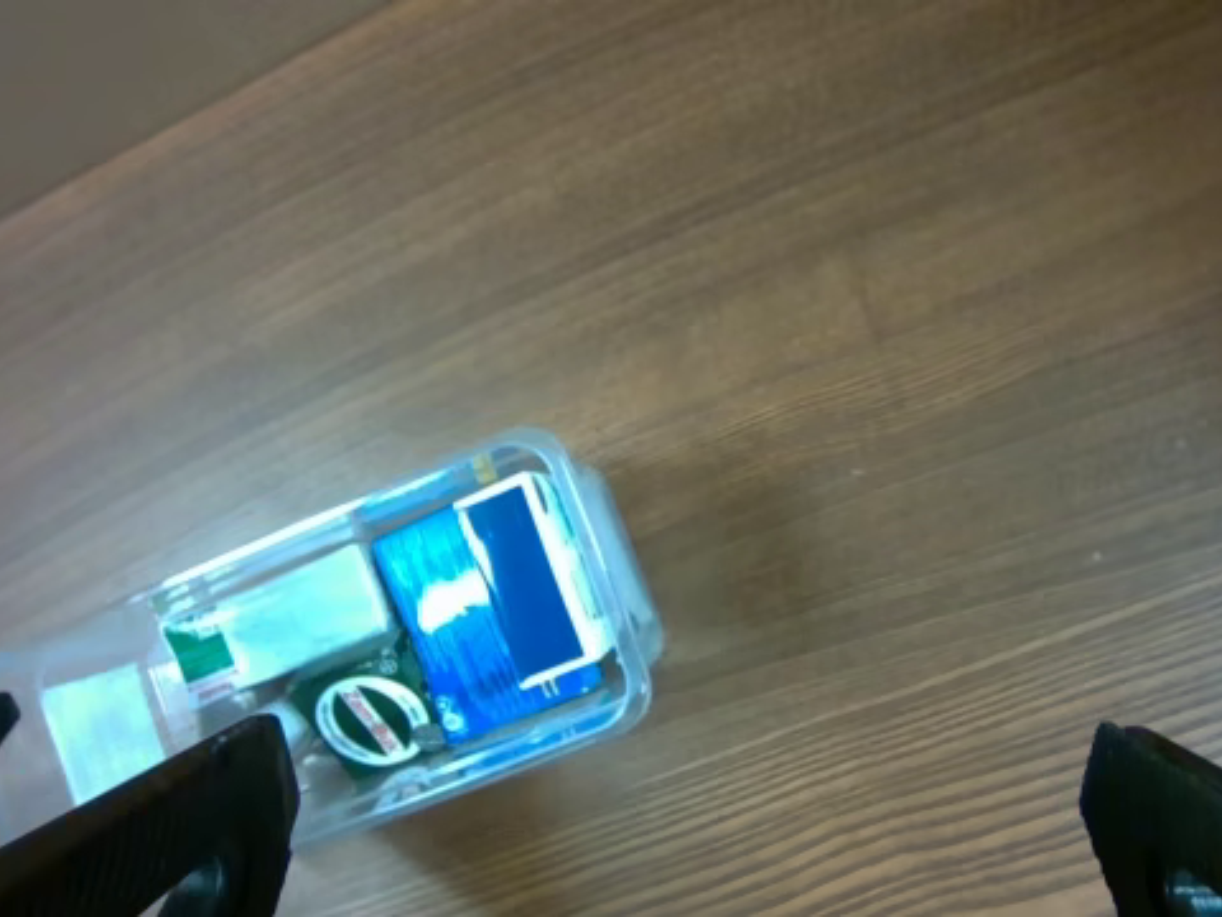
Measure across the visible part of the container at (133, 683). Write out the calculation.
True size ≈ 17.8 cm
Opposite edges: (253, 544), (369, 827)
Apparent size = √((369 − 253)² + (827 − 544)²) = 306 px
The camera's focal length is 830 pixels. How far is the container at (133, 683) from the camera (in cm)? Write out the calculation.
Distance = focal length × true size / apparent size = 830 × 17.8 / 306 = 48.3 cm
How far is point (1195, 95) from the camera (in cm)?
42.0
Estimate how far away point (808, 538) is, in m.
0.424
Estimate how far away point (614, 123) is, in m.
0.486
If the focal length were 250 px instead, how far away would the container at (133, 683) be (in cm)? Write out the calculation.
Distance = focal length × true size / apparent size = 250 × 17.8 / 306 = 14.5 cm
